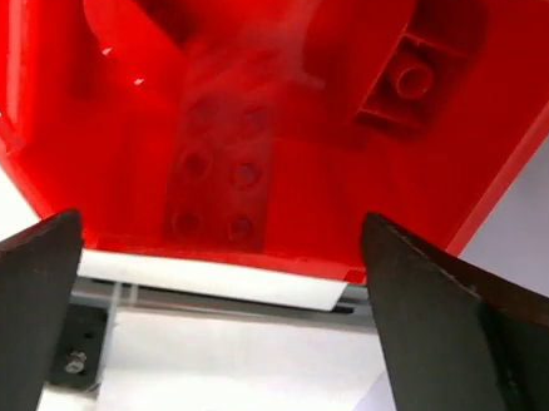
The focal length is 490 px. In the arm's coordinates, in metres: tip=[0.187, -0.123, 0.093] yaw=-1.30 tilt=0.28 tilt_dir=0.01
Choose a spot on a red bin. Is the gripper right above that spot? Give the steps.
Red bin: pixel (15, 14)
Spot straight below the gripper: (214, 135)
Offset right in the image: about -0.062 m
Offset up in the image: about 0.051 m
Image right, in the arm's axes = (cos(yaw), sin(yaw)) = (cos(-1.30), sin(-1.30)) = (0.267, -0.964)
Image up, in the arm's axes = (-sin(yaw), cos(yaw)) = (0.964, 0.267)
Move = offset right * image right + offset up * image up = -0.062 * (0.267, -0.964) + 0.051 * (0.964, 0.267) = (0.033, 0.073) m
Goal = tip + move = (0.187, -0.123) + (0.033, 0.073) = (0.220, -0.050) m
Length of the move = sqrt(0.033^2 + 0.073^2) = 0.080 m
Lined up (within 0.02 m)? 0.080 >= 0.02, so no
